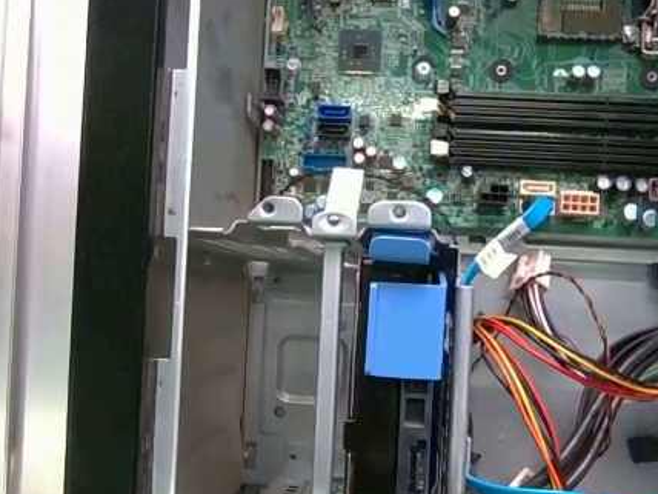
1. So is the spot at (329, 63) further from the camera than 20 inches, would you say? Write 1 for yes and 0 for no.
0
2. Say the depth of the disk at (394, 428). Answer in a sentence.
The distance between the camera and the disk at (394, 428) comes out to 6.5 inches.
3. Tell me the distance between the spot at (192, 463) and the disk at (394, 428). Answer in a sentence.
From the spot at (192, 463) to the disk at (394, 428) it is 4.1 inches.
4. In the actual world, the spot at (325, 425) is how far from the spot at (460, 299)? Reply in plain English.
Straight-line distance, the spot at (325, 425) to the spot at (460, 299): 2.1 inches.
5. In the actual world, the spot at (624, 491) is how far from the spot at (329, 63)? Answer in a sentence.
The Euclidean distance from the spot at (624, 491) to the spot at (329, 63) measures 10.6 inches.
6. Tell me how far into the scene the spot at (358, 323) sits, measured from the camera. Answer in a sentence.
The z-distance from the camera to the spot at (358, 323) is 6.6 inches.
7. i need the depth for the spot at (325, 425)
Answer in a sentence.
The image puts the spot at (325, 425) at a depth of 6.6 inches.
